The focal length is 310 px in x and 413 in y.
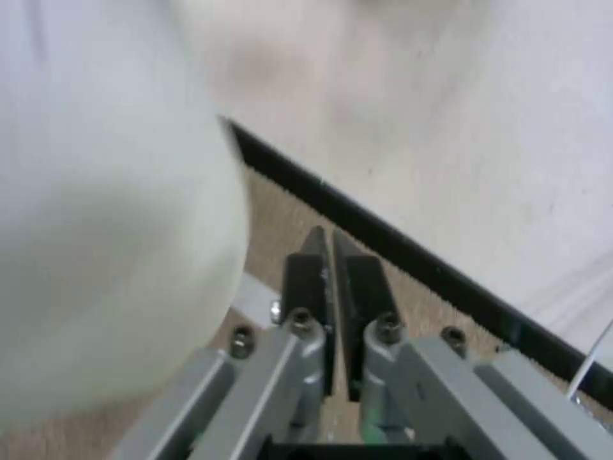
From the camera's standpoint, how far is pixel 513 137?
1.232 feet

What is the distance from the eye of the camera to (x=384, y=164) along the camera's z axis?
478mm

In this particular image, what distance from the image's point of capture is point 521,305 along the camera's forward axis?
1.639 ft

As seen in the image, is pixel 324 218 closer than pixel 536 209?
No

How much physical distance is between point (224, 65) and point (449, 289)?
481 mm

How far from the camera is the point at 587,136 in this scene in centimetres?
34.1

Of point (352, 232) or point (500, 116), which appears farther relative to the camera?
point (352, 232)

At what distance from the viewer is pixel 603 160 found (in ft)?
1.14

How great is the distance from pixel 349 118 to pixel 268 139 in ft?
0.53

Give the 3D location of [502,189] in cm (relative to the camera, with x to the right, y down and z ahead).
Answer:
(26.7, -4.2, 41.5)

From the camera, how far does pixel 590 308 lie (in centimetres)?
44.8

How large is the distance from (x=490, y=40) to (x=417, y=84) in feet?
0.28

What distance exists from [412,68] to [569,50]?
0.15 m

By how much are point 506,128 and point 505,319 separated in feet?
0.89

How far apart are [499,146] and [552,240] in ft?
0.44

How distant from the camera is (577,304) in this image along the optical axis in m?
0.45

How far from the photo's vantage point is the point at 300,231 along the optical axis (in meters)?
0.56

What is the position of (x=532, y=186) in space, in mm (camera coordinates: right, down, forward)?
(294, -44, 396)

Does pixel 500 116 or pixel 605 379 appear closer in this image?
pixel 500 116

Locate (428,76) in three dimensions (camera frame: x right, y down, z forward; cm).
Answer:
(15.4, -14.5, 38.4)

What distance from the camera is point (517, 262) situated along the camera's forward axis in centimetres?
46.3
